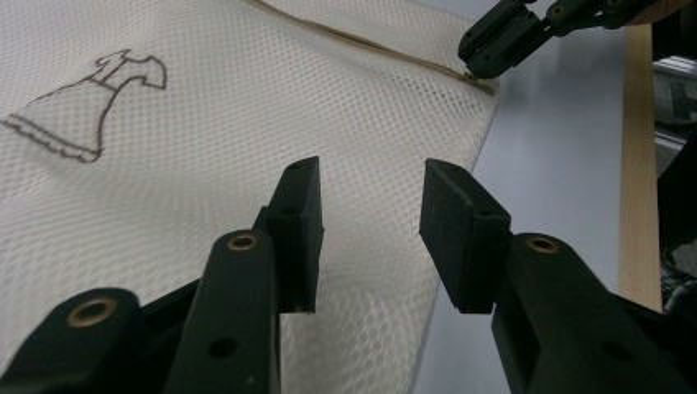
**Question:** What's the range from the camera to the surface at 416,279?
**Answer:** That's 147 millimeters.

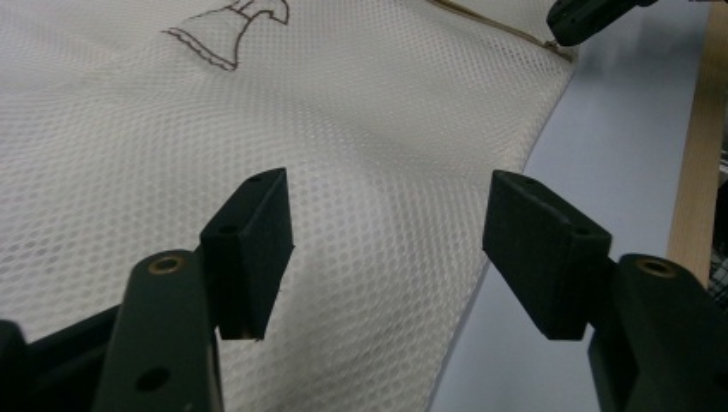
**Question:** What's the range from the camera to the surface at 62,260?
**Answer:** That's 133 millimeters.

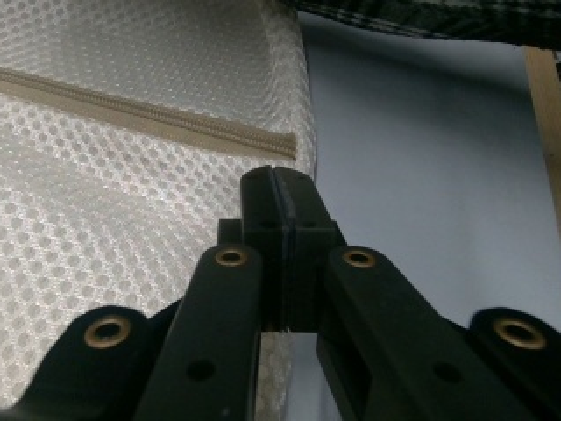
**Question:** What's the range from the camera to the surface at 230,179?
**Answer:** That's 110 millimeters.

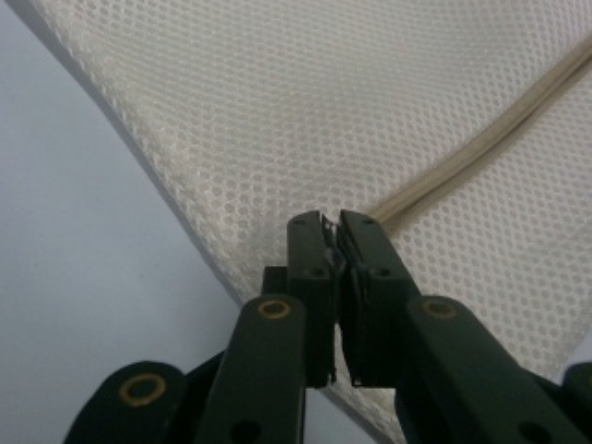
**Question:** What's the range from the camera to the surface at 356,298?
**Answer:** That's 78 millimeters.

